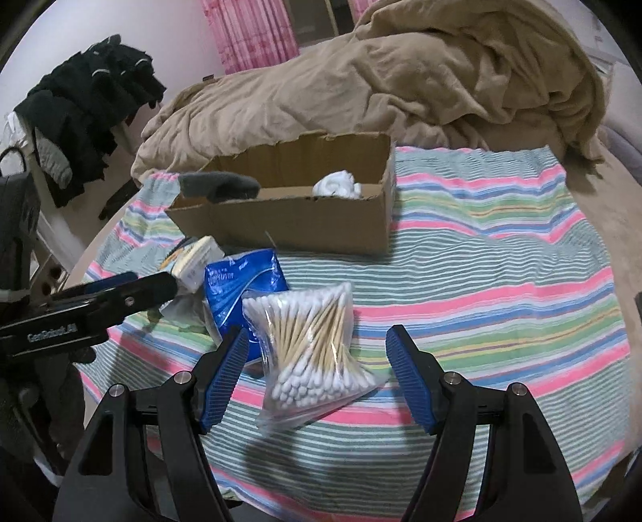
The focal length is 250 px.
<question>Can you tell if the surface at <298, 357> is closer to the camera than the blue packet? Yes or no?</question>
<answer>yes</answer>
<question>Where in the image do you see the striped cloth, and how far from the camera (in m)?</question>
<answer><502, 281>, 0.16 m</answer>
<question>Check the photo: how much farther is the surface at <208, 157> than the surface at <469, 386>? Roughly is fine. Reply in plain English.</question>
<answer>0.42 m.</answer>
<question>how far away is the box at <301, 225> from the surface at <224, 420>
Roughly is fine. Reply in plain English.</question>
<answer>Approximately 0.17 m.</answer>
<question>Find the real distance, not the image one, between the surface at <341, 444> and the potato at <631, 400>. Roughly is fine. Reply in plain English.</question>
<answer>I can't spot any potato.</answer>
